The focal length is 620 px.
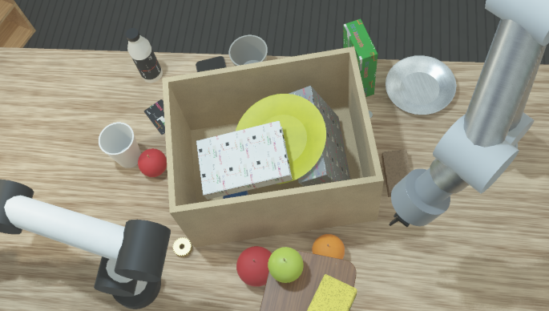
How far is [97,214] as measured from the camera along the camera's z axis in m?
1.411

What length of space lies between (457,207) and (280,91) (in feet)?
1.488

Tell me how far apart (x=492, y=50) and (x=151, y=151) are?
2.655ft

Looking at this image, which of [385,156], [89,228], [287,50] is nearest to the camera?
[89,228]

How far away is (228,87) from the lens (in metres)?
1.331

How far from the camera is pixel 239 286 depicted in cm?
130.9

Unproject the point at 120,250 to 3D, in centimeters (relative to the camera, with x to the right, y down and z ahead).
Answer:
(-25.6, 15.8, 102.8)

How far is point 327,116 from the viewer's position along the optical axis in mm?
1342

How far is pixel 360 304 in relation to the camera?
4.166 ft

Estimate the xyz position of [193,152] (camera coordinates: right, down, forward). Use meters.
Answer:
(-0.189, -0.007, 1.451)

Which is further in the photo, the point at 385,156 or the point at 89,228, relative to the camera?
the point at 385,156

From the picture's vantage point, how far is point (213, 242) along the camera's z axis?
1341 millimetres

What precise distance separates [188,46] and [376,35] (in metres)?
0.784

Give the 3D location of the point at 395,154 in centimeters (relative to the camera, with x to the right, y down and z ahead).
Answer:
(26.5, -0.3, 137.3)

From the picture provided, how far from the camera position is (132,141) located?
1368 millimetres

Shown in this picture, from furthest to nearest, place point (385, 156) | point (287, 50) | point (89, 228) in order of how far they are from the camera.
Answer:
point (287, 50) → point (385, 156) → point (89, 228)

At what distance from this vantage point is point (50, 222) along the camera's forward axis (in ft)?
3.637

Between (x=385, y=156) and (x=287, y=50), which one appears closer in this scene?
(x=385, y=156)

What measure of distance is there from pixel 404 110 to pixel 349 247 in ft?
1.124

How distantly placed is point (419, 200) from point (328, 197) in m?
0.224

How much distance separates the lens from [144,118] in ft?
4.945

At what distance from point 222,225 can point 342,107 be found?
0.422m
